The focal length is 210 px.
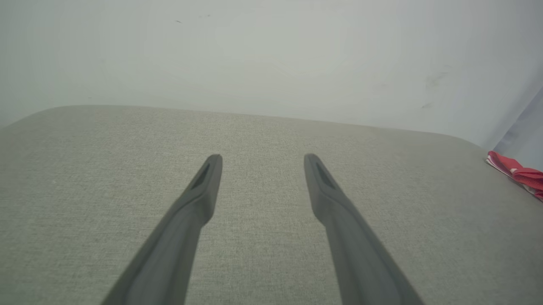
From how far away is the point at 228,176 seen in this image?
0.275 m

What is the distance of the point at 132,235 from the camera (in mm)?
192

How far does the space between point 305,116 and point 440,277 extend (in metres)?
0.565

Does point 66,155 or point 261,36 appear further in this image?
point 261,36

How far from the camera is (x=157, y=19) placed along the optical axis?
1.682ft

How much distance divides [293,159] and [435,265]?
0.692 ft

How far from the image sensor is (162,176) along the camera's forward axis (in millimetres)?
258

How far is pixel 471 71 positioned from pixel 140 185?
101.7cm

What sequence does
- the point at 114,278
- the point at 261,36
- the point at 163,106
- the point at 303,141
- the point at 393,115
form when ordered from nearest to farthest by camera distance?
1. the point at 114,278
2. the point at 303,141
3. the point at 261,36
4. the point at 163,106
5. the point at 393,115

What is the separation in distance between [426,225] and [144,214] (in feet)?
1.080

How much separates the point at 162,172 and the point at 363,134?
1.303 feet

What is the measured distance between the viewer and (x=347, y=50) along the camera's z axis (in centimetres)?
61.0

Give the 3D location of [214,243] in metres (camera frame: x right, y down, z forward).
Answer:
(-0.054, 0.095, 0.199)

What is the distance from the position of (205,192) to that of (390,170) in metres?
0.343

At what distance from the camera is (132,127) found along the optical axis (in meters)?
0.351

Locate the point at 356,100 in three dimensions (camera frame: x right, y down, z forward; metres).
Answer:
(0.293, -0.153, 0.709)

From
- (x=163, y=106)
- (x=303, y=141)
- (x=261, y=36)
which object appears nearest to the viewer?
(x=303, y=141)

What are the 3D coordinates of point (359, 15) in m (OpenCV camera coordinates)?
(0.244, -0.357, 0.563)

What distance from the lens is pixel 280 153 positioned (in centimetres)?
33.5

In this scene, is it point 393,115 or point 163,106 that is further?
point 393,115

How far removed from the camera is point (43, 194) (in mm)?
213

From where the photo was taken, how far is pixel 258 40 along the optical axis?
1.859ft

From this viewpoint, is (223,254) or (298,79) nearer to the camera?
(223,254)
